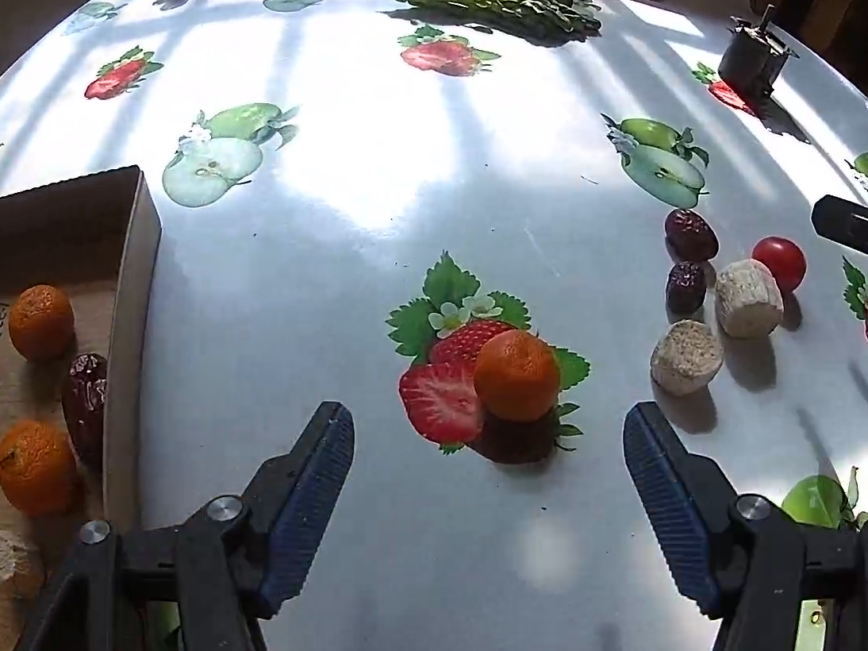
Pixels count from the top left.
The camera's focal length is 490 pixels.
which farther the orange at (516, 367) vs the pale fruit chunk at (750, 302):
The pale fruit chunk.
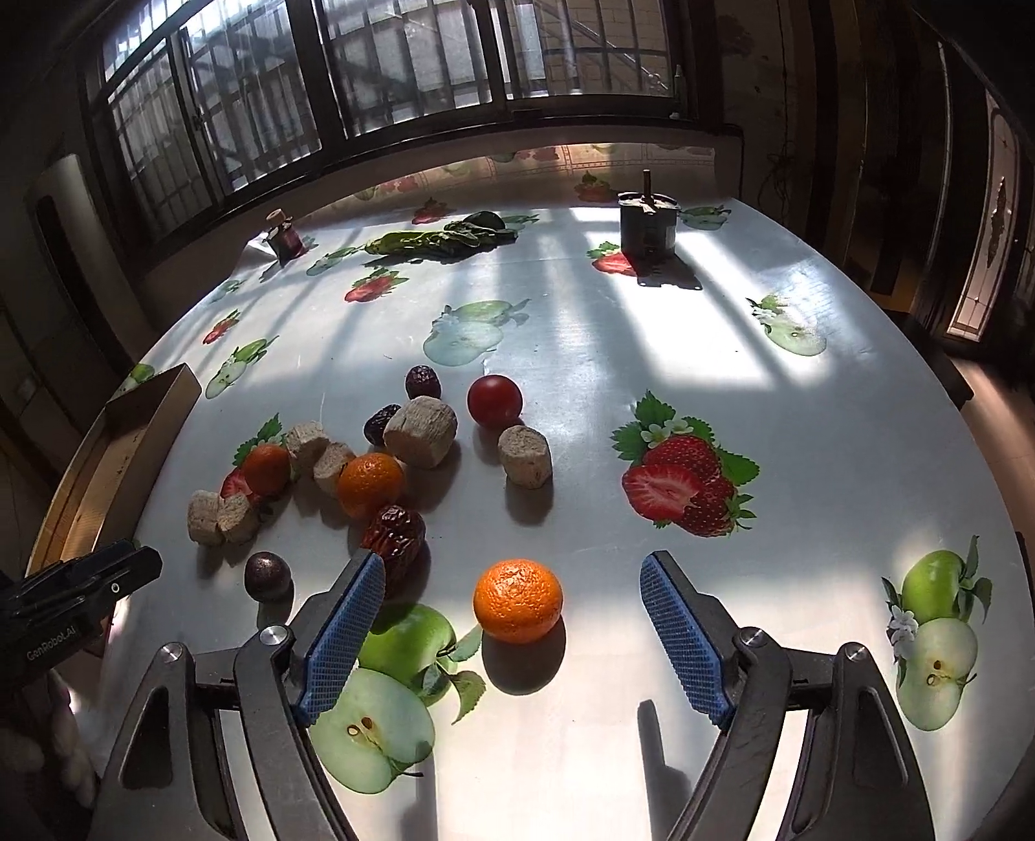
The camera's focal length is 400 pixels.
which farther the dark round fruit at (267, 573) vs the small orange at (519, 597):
The dark round fruit.
